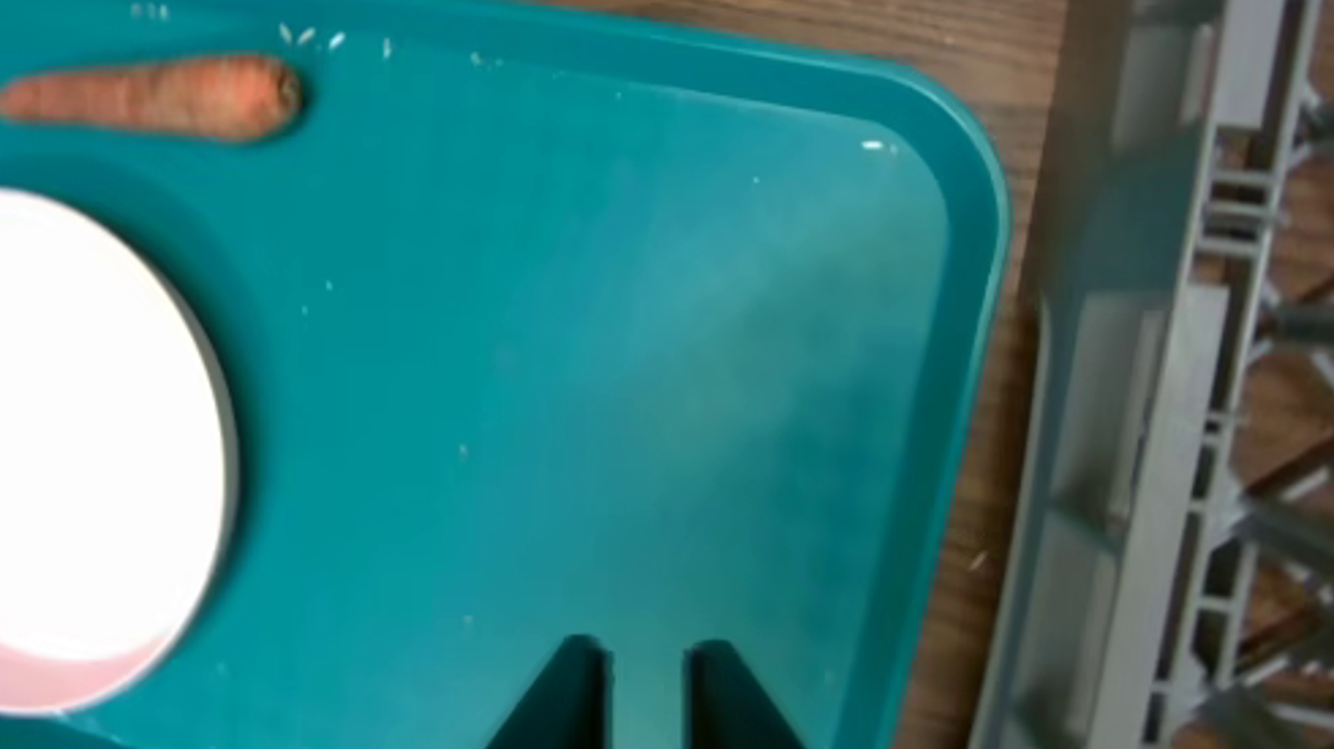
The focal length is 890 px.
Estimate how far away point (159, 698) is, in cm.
32.7
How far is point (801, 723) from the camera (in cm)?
28.0
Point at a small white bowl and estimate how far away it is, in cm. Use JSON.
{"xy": [6, 423], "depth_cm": 32.7}
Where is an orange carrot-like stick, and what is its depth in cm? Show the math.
Position in the image: (224, 96)
Opposite edges: (147, 64), (147, 132)
Size in the image = 132 - 64 = 68 px
Real size ~ 2.2 cm
Distance from the camera = focal length * real size / size in the image = 890 * 2.2 / 68 = 28.8 cm
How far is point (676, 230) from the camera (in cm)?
27.9
